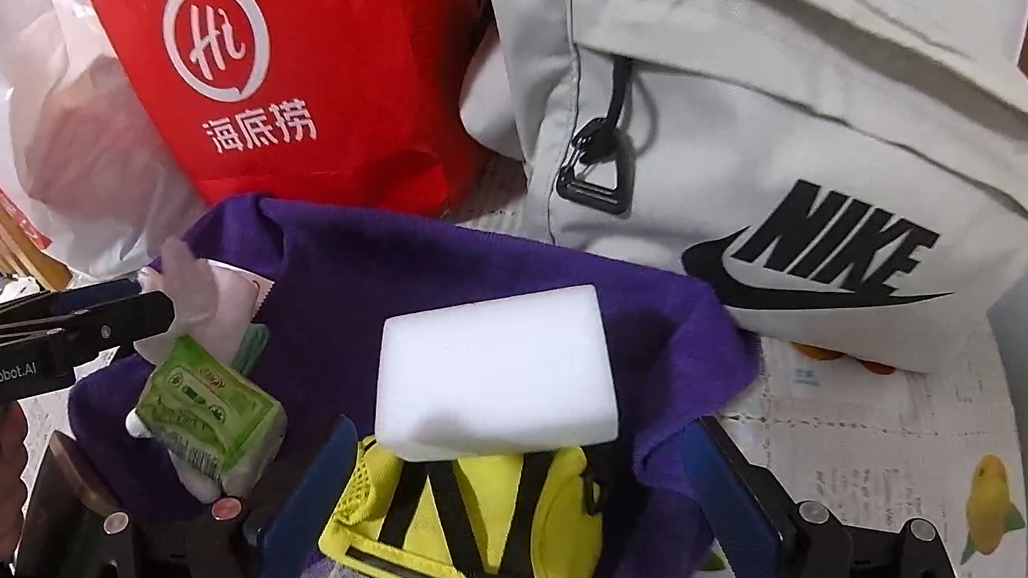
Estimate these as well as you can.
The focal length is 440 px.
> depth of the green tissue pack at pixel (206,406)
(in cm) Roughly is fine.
16 centimetres
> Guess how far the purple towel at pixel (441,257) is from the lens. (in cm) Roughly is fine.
23 centimetres
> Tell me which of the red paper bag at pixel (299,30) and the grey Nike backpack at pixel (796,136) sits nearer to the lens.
The grey Nike backpack
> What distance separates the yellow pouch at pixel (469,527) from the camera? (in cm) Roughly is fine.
15 centimetres
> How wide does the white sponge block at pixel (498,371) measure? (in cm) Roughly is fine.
5 centimetres
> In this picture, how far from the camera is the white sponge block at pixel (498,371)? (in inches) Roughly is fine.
6 inches
